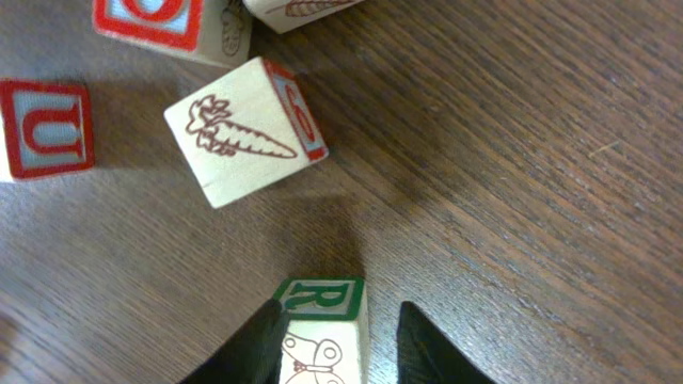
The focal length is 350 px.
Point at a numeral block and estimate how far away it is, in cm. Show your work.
Pixel: (242, 124)
Edge pixels: (220, 79), (271, 182)
Size in pixels = √((271 - 220)² + (182 - 79)²) = 115 px
Actual size ≈ 2.9 cm
Distance from the camera = focal length · actual size / size in pixels = 350 · 2.9 / 115 = 8.8 cm
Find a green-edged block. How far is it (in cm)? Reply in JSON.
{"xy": [316, 299], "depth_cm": 10.9}
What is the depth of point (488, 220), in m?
0.115
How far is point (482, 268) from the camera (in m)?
0.118
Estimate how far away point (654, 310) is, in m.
0.112
